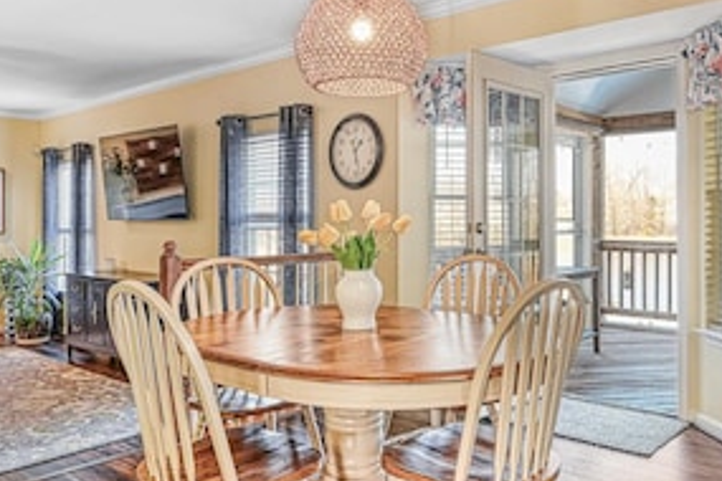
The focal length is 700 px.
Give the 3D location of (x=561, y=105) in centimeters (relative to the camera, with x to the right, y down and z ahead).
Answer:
(186, -125, 632)

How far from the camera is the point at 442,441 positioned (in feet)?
7.01

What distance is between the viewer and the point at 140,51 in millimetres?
5415

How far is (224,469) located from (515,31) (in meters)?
2.92

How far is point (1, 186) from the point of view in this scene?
25.9ft

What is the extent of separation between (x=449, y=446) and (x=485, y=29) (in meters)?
2.63

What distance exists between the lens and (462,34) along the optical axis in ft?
13.2

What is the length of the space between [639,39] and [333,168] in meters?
2.13

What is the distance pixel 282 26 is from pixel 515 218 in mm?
2017

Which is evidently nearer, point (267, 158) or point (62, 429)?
point (62, 429)

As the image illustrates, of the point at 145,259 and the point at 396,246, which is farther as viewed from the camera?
the point at 145,259

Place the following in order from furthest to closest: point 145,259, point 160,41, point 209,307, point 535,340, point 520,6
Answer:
1. point 145,259
2. point 160,41
3. point 520,6
4. point 209,307
5. point 535,340

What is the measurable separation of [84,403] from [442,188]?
2.69m

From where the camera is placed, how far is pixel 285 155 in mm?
4987

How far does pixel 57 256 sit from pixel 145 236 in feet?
5.59

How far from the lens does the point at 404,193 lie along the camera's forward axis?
4328mm

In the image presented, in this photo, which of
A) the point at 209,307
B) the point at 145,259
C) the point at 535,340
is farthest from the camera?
the point at 145,259

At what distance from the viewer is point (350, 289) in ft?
7.85

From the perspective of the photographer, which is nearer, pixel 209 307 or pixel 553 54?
pixel 209 307

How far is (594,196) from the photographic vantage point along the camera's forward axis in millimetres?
6857

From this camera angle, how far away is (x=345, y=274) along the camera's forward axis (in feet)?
7.95

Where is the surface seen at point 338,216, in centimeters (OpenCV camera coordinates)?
(-7, -8, 242)

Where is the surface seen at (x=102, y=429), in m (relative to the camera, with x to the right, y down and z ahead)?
(-1.43, 1.06, 4.01)
